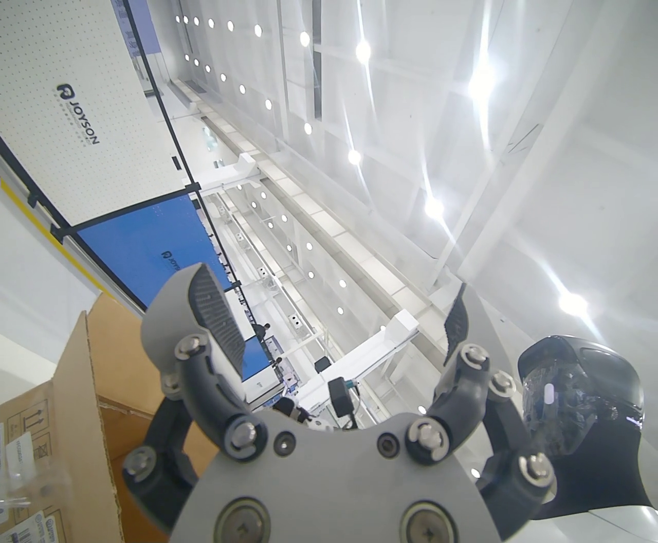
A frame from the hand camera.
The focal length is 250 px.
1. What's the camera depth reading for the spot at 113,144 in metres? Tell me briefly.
Around 1.64 m.
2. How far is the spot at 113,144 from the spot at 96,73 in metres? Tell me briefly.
~0.44 m
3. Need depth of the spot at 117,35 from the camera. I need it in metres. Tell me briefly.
I'd say 1.31 m.
